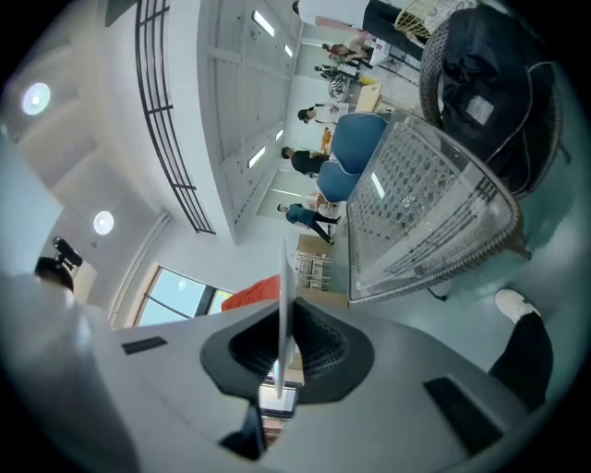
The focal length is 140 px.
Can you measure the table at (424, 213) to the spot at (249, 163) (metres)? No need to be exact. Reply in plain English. I get 3.4 meters.
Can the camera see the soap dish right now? no
